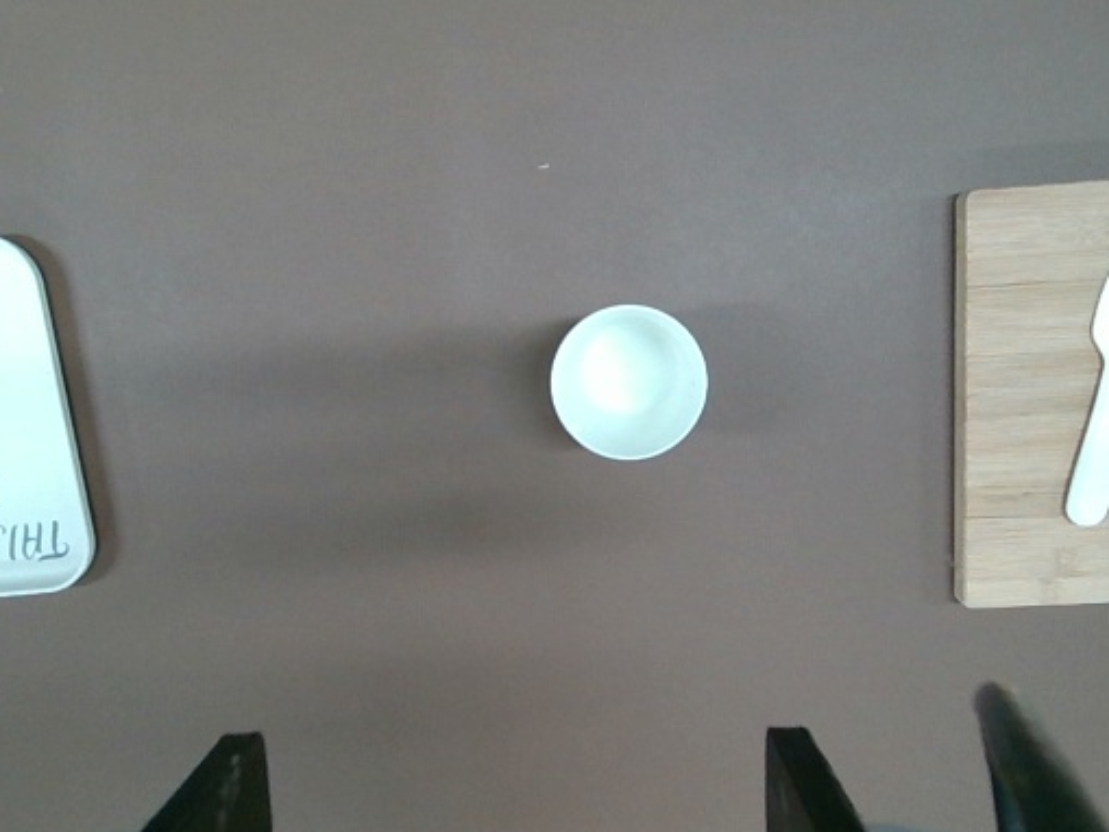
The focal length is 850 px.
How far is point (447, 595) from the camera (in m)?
0.518
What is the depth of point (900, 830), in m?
0.525
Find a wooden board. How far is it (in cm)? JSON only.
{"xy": [1038, 247], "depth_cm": 45.3}
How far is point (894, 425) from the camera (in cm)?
48.7
